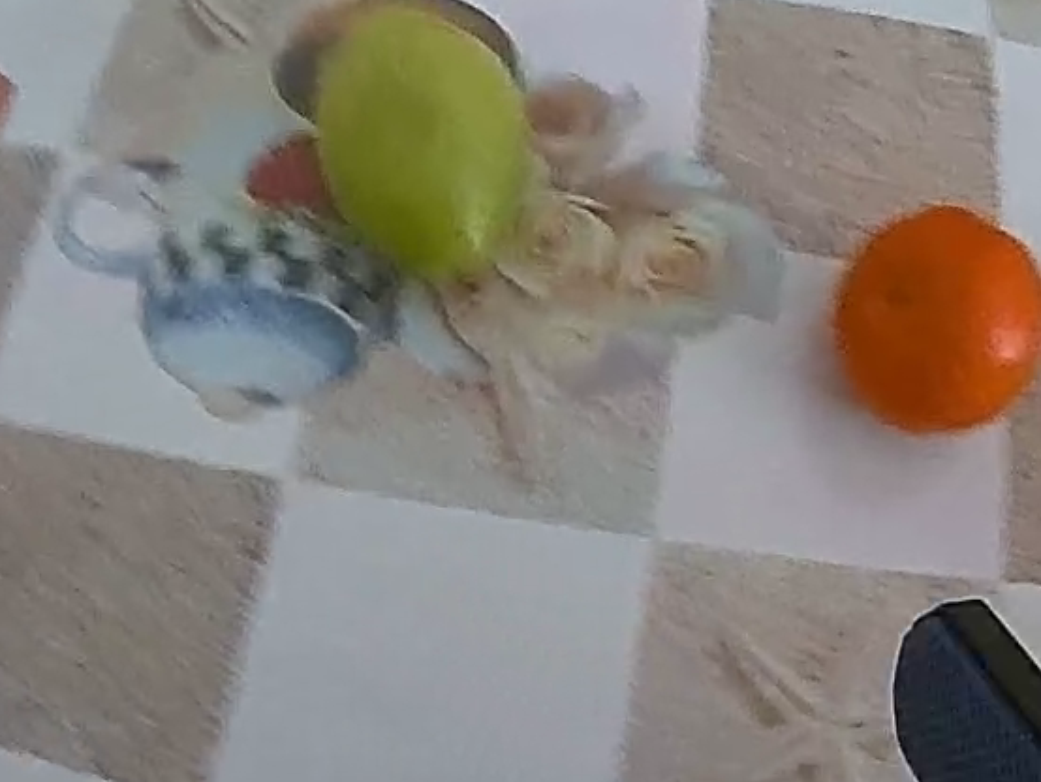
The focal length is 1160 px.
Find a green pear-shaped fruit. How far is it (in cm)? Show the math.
Pixel: (421, 143)
Opposite edges: (321, 69), (519, 210)
Span in pixels = √((519 − 321)² + (210 − 69)²) = 243 px
Physical span ≈ 4.4 cm
Depth = focal length × physical span / span in pixels = 1160 × 4.4 / 243 = 21.0 cm
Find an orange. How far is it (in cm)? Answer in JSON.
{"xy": [936, 316], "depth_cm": 17.6}
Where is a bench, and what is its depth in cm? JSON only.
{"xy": [442, 632], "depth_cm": 19.2}
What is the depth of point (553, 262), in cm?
22.3
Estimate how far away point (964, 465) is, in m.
0.20
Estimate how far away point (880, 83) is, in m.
0.23
